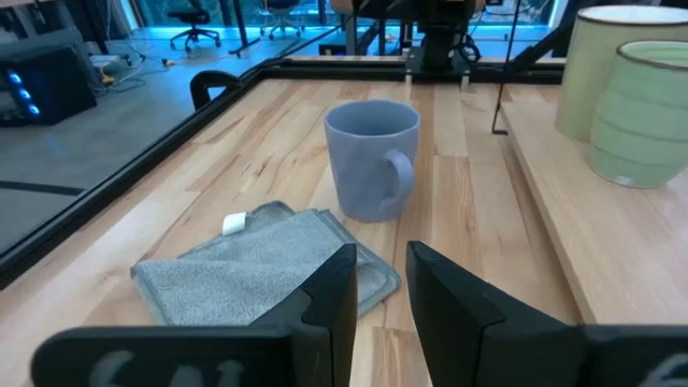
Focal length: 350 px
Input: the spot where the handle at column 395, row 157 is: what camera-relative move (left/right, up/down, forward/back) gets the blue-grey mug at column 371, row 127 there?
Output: 1.4 cm to the right / 4.1 cm down / 7.9 cm back
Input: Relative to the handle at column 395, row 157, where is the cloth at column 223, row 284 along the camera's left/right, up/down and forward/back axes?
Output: 13.4 cm to the left / 9.9 cm down / 2.4 cm back
